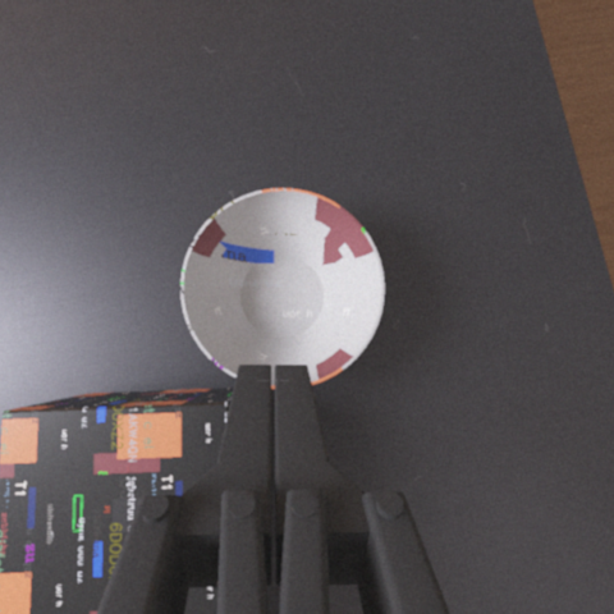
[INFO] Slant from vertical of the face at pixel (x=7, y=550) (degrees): 90
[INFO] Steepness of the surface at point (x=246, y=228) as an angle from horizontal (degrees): 52
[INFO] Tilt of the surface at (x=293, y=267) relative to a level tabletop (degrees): 0
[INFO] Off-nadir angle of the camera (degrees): 8
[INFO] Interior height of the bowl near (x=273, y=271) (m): 0.030
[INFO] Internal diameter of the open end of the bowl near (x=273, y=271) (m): 0.088
